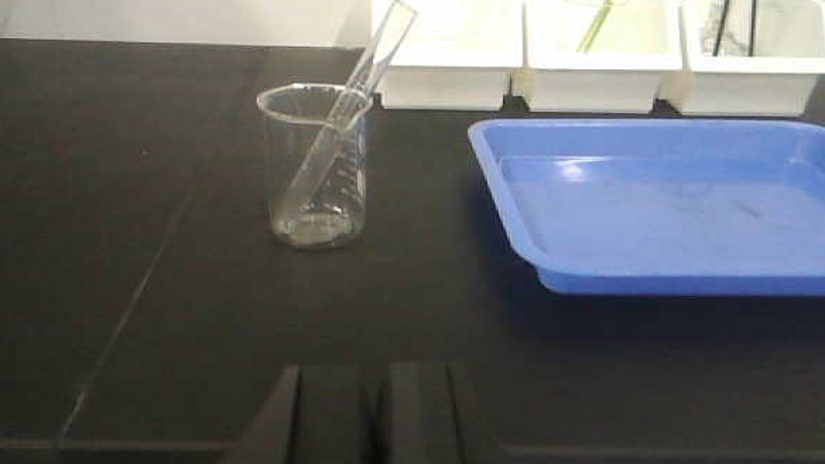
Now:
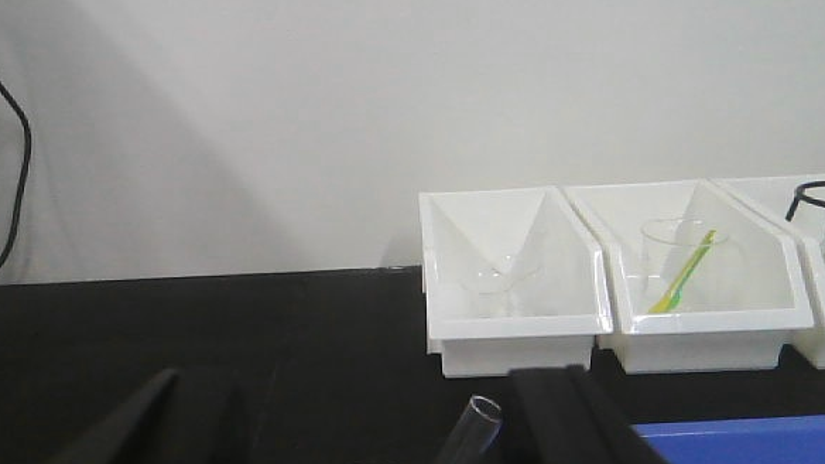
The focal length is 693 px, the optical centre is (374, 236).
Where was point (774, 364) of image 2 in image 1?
[649, 110]
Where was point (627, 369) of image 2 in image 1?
[532, 107]
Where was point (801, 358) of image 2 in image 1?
[671, 108]
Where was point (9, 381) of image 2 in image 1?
[3, 94]
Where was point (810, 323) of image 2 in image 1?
[679, 66]
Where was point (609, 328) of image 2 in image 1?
[520, 64]
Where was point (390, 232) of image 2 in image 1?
[346, 12]
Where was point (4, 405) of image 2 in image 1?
[2, 107]
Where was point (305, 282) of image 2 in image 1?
[267, 52]
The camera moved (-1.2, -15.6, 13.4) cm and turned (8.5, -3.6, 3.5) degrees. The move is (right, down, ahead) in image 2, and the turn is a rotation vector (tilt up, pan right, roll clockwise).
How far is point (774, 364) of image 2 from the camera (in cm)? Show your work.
Same point in image 1: (649, 110)
Lens distortion: small
With the camera's turn undone = (649, 110) rotated by (-8.5, 3.6, -3.5) degrees = (690, 194)
Shift in y = 194 - 364 = -170 px
Pixels from centre = 194 - 236 = -42 px
Depth = (focal length * move down - pixels from centre * move ahead) / shift = (693 * (-15.6) - (-42) * 13.4) / (-170) = (-10810.8 - (-562.8)) / (-170) = -10248 / (-170) = 60.3 cm
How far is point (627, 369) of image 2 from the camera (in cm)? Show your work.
Same point in image 1: (532, 107)
Lens distortion: small
With the camera's turn undone = (532, 107) rotated by (-8.5, 3.6, -3.5) degrees = (570, 199)
Shift in y = 199 - 369 = -170 px
Pixels from centre = 199 - 236 = -37 px
Depth = (focal length * move down - pixels from centre * move ahead) / shift = (693 * (-15.6) - (-37) * 13.4) / (-170) = (-10810.8 - (-495.8)) / (-170) = -10315 / (-170) = 60.7 cm
